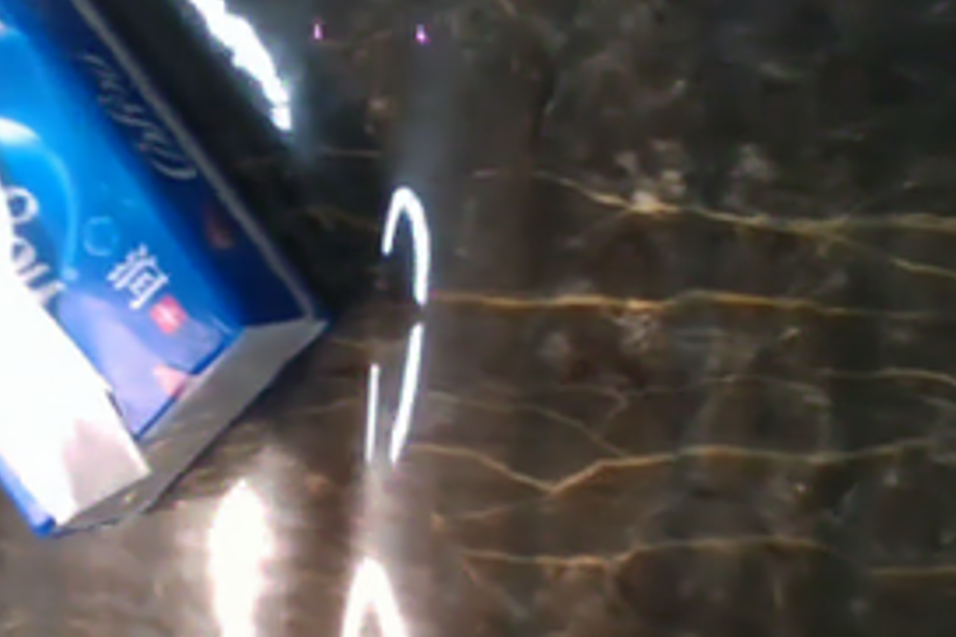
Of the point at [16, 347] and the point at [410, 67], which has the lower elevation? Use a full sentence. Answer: Of the point at [16, 347] and the point at [410, 67], the point at [410, 67] is lower.
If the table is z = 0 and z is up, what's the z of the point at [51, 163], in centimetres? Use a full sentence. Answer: Relative to the table, the height of the point at [51, 163] is 4.7 centimetres.
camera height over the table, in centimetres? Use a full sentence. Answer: The lens's height over the table is 37.4 centimetres.
